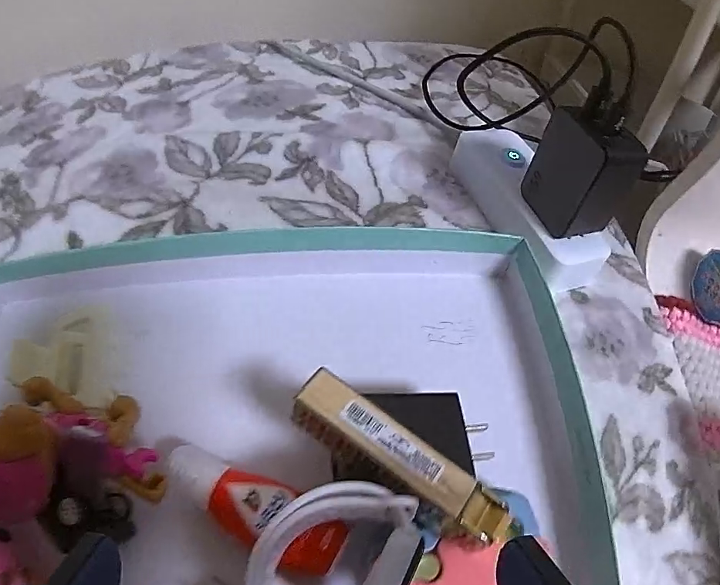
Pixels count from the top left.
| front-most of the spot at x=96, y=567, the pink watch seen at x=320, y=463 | Not in frame |
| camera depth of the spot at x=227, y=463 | 18 cm |
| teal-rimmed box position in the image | x=566, y=352 |
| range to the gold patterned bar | 14 cm |
